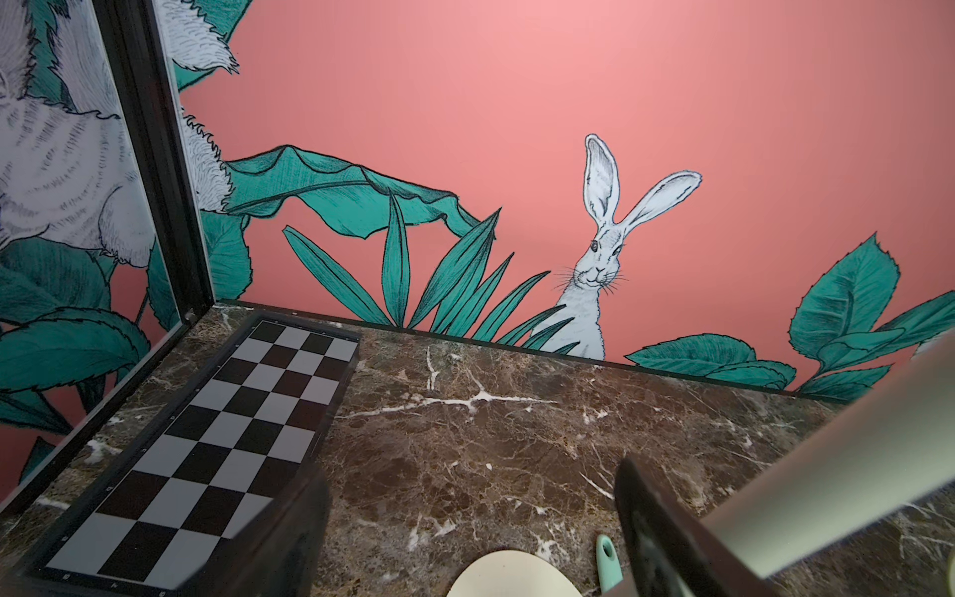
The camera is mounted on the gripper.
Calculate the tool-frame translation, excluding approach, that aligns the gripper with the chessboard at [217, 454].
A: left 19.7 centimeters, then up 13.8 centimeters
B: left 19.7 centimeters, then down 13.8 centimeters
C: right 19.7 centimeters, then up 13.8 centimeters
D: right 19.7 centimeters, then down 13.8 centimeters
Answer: B: left 19.7 centimeters, then down 13.8 centimeters
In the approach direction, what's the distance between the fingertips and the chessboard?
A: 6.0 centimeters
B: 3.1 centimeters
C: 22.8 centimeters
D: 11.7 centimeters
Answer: D: 11.7 centimeters
